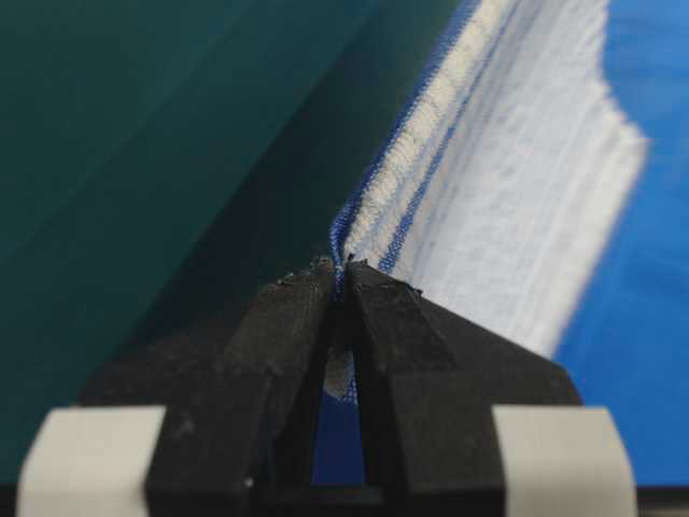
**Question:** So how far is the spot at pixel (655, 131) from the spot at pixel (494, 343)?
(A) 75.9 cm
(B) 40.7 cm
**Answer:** (B) 40.7 cm

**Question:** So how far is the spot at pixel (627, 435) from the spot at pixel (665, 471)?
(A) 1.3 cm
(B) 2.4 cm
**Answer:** (B) 2.4 cm

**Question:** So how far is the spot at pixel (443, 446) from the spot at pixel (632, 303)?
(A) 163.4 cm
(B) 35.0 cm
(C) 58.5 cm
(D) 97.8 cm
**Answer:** (B) 35.0 cm

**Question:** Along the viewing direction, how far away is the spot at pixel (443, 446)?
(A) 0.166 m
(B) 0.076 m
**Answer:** (B) 0.076 m

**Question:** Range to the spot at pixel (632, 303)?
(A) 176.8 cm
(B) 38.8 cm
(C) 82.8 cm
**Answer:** (B) 38.8 cm

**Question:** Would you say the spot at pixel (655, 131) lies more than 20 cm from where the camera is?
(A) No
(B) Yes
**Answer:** (B) Yes

